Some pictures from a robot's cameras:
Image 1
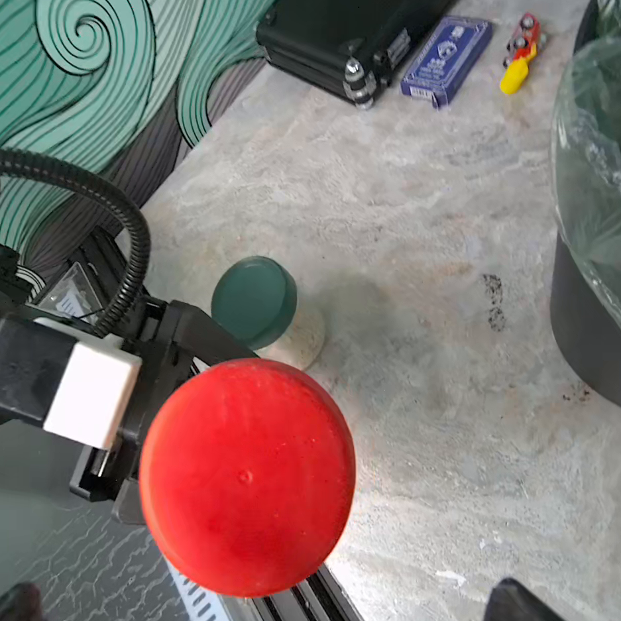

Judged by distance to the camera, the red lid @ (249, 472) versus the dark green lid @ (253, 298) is closer.
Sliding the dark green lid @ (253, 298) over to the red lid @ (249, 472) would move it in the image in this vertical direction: down.
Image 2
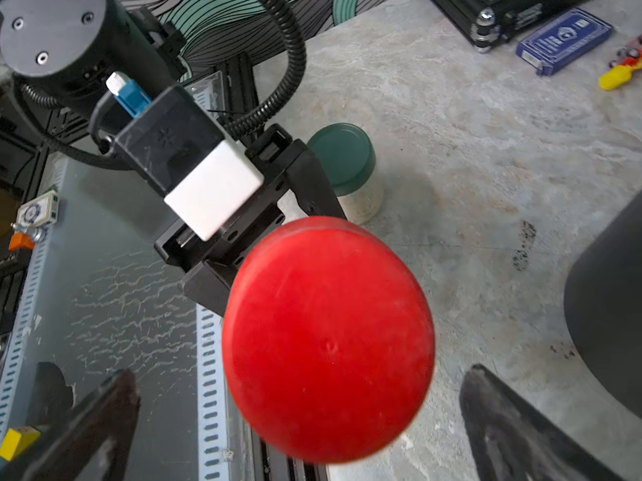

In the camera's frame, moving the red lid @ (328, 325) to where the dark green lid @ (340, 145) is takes 0.045 m right, 0.087 m up and 0.285 m forward.
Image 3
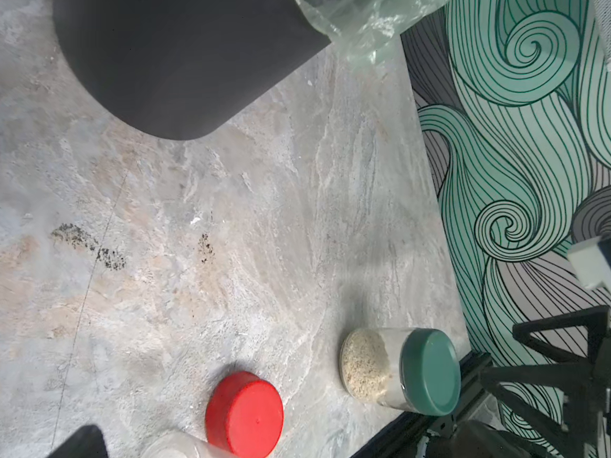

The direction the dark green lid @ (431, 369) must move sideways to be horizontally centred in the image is left.
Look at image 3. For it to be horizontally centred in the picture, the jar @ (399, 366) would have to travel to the left.
